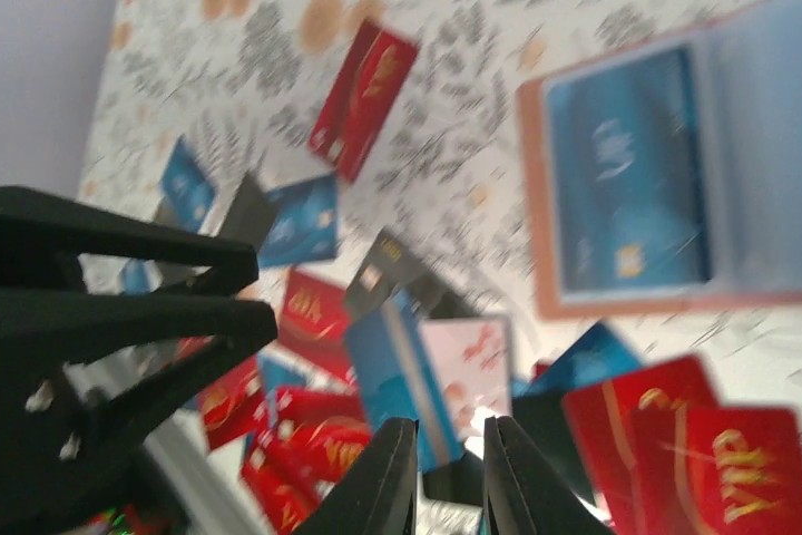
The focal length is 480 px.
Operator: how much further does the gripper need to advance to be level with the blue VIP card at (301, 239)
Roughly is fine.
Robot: 21 centimeters
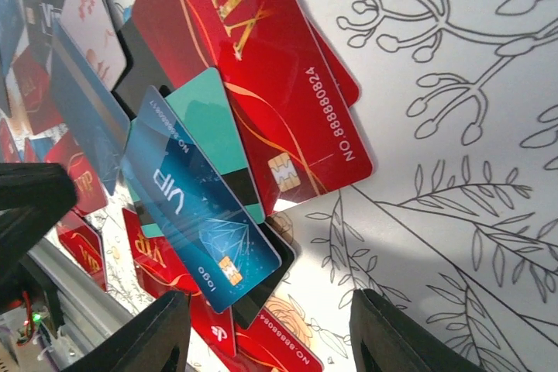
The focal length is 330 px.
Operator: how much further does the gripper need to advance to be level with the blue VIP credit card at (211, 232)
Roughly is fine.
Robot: 4 centimeters
